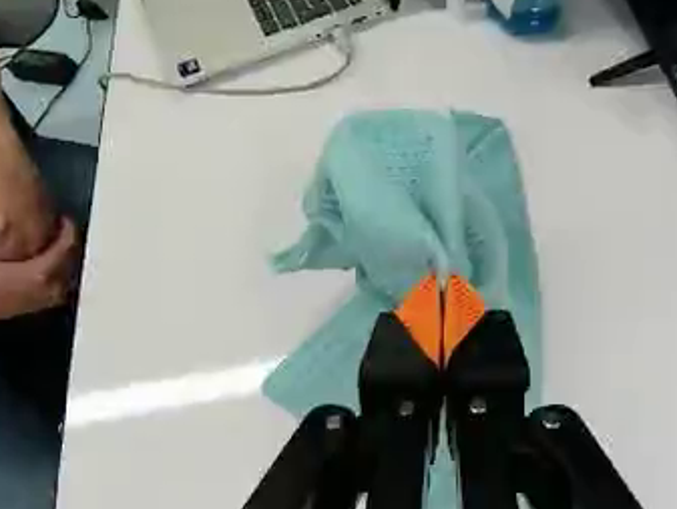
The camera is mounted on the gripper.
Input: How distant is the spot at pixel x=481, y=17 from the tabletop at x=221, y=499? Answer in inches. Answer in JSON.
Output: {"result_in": 18}
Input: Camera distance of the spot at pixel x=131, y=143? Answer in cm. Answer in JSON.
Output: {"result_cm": 46}
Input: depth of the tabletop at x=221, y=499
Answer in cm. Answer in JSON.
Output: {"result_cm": 33}
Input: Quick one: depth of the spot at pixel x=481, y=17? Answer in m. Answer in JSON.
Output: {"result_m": 0.45}
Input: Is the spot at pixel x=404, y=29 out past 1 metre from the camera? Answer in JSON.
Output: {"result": false}
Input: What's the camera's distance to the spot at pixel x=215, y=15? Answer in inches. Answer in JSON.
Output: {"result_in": 19}
